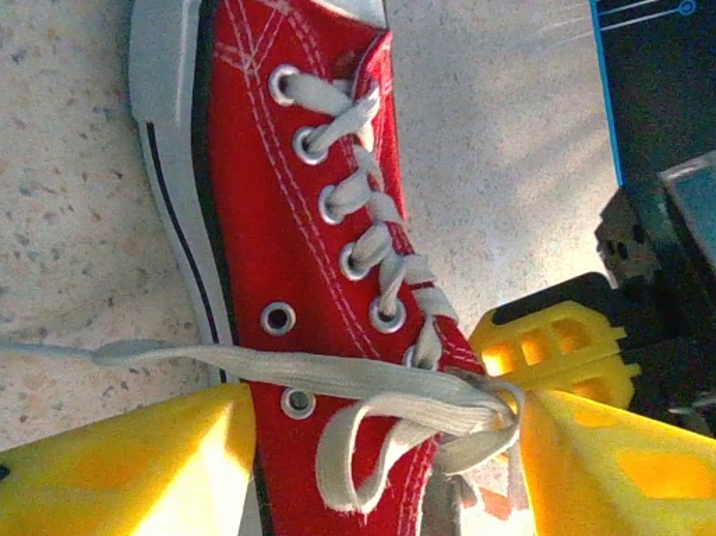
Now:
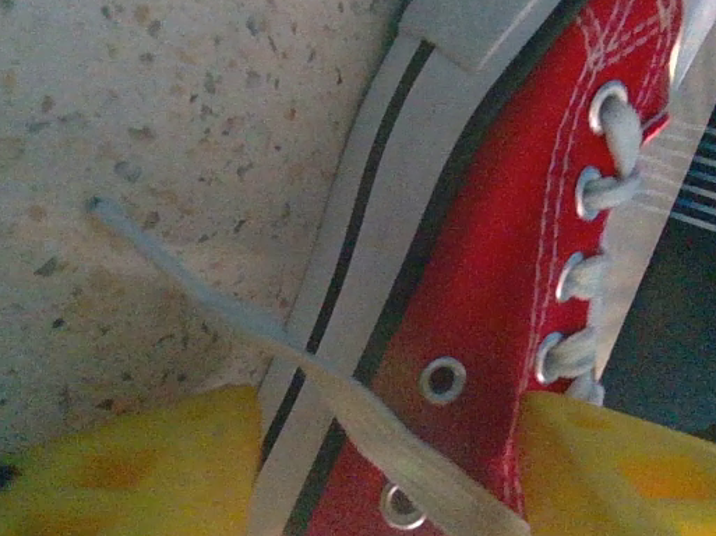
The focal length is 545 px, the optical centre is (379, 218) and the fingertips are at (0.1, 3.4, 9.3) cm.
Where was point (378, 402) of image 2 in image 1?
[250, 349]
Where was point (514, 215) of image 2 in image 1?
[257, 195]
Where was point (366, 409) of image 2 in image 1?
[244, 354]
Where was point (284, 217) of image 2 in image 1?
[142, 277]
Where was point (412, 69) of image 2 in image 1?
[152, 143]
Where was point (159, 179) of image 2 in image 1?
[29, 308]
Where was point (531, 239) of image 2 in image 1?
[280, 202]
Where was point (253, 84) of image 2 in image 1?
[53, 220]
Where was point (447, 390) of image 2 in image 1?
[285, 322]
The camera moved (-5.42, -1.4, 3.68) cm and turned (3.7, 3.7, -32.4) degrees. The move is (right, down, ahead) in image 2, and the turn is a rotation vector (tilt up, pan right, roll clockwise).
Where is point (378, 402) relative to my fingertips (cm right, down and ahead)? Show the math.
Match in image 1: (250, 349)
Lens distortion: small
Corrected for the turn = (250, 349) rotated by (-3.7, -3.7, 32.4) degrees = (150, 285)
Shift in x = 150 - 378 = -228 px
Pixels from centre = 150 - 379 = -229 px
Depth = (focal length * move right - pixels from centre * move ahead) / shift = (545 * (-5.42) - (-229) * 3.68) / (-228) = (-2953.9 - (-842.72)) / (-228) = -2111.18 / (-228) = 9.3 cm
Right of the camera = (x - centre x) * depth / focal length = (378 - 379) * 9.3 / 545 = 0.0 cm
Down from the camera = (y - centre y) * depth / focal length = (402 - 218) * 9.3 / 545 = 3.1 cm
From the fingertips = (right, down, depth) - fingertips = (0.0, 3.1, 9.3) - (0.1, 3.4, 9.3) = (-0.1, -0.3, 0.0) cm
Between the fingers? yes
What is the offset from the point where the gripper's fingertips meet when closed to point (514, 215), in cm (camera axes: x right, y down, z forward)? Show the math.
Match in image 1: (257, 195)
Lens distortion: small
Corrected for the turn = (257, 195) rotated by (-3.7, -3.7, 32.4) degrees = (244, 156)
Shift in x = 244 - 514 = -270 px
Pixels from centre = 244 - 379 = -135 px
Depth = (focal length * move right - pixels from centre * move ahead) / shift = (545 * (-5.42) - (-135) * 3.68) / (-270) = (-2953.9 - (-496.8)) / (-270) = -2457.1 / (-270) = 9.1 cm
Right of the camera = (x - centre x) * depth / focal length = (514 - 379) * 9.1 / 545 = 2.3 cm
Down from the camera = (y - centre y) * depth / focal length = (215 - 218) * 9.1 / 545 = -0.1 cm
From the fingertips = (right, down, depth) - fingertips = (2.3, -0.1, 9.1) - (0.1, 3.4, 9.3) = (2.2, -3.5, -0.2) cm
Between the fingers? no
